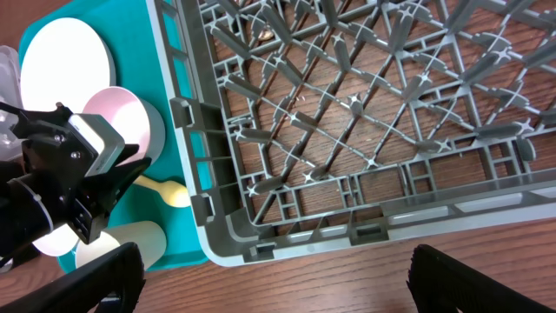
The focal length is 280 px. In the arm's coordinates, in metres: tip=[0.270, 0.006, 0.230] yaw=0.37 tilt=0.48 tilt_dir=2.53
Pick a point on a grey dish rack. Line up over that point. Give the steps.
Grey dish rack: pixel (514, 129)
Spot straight below the gripper: (334, 180)
Error right in the picture ≈ 0.134 m
Error up in the picture ≈ 0.051 m
Picture right, in the arm's axes = (cos(yaw), sin(yaw)) = (cos(0.37), sin(0.37)) = (0.932, 0.362)
Picture up, in the arm's axes = (-sin(yaw), cos(yaw)) = (-0.362, 0.932)
Move = error right · picture right + error up · picture up = 0.134 · (0.932, 0.362) + 0.051 · (-0.362, 0.932) = (0.106, 0.096) m
Target = tip + move = (0.270, 0.006) + (0.106, 0.096) = (0.376, 0.102) m
Length of the move = √(0.106² + 0.096²) = 0.143 m
Already lined up (within 0.02 m)? 0.143 ≥ 0.02, so no
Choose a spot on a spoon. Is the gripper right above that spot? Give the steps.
Spoon: pixel (172, 190)
Spot straight below the gripper: (334, 180)
Error right in the picture ≈ -0.215 m
Error up in the picture ≈ -0.023 m
Picture right, in the arm's axes = (cos(yaw), sin(yaw)) = (cos(0.37), sin(0.37)) = (0.932, 0.362)
Picture up, in the arm's axes = (-sin(yaw), cos(yaw)) = (-0.362, 0.932)
Move = error right · picture right + error up · picture up = -0.215 · (0.932, 0.362) + (-0.023) · (-0.362, 0.932) = (-0.192, -0.099) m
Target = tip + move = (0.270, 0.006) + (-0.192, -0.099) = (0.078, -0.093) m
Length of the move = √((-0.192)² + (-0.099)²) = 0.216 m
Lined up (within 0.02 m)? 0.216 ≥ 0.02, so no
